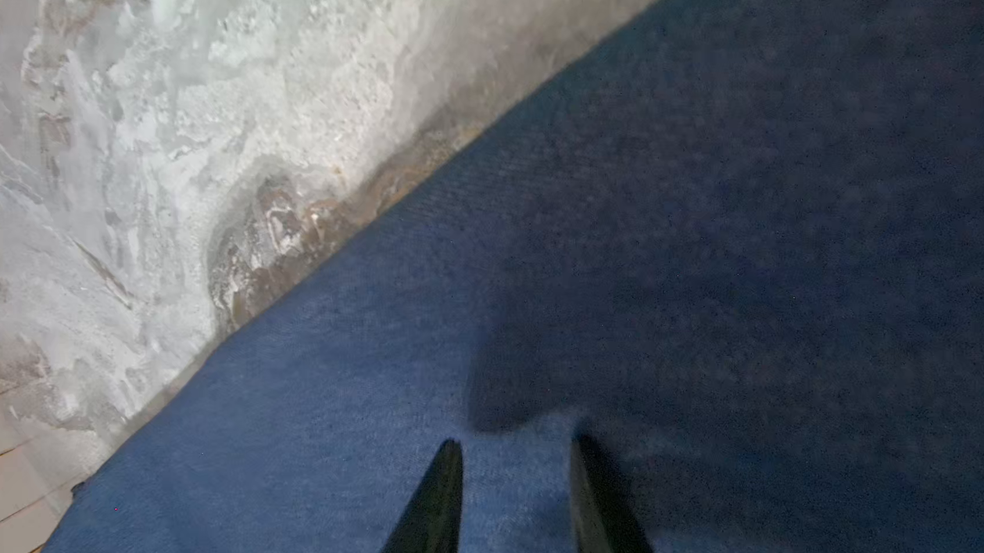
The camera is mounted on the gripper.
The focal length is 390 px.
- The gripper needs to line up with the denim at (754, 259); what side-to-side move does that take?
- Right: 1.7 inches.
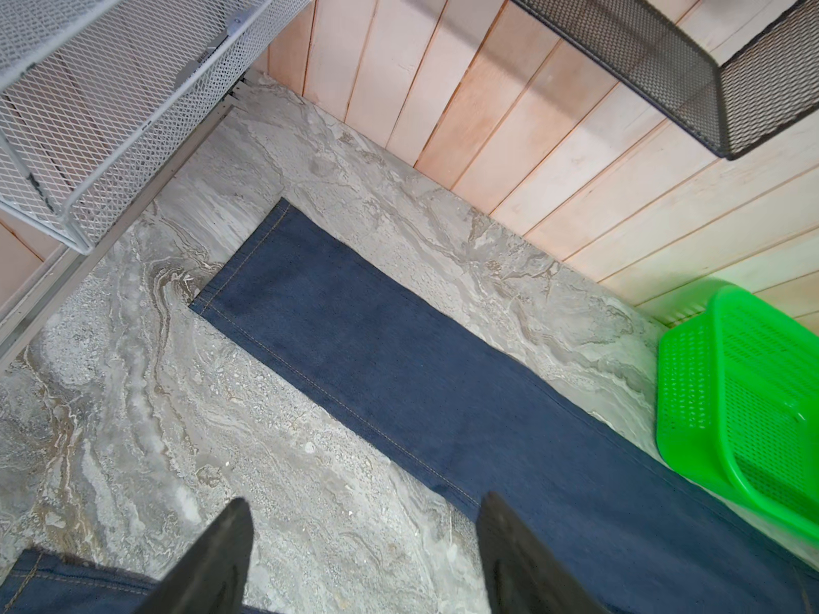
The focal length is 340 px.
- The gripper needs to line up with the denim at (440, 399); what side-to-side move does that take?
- Right: 3.7 inches.
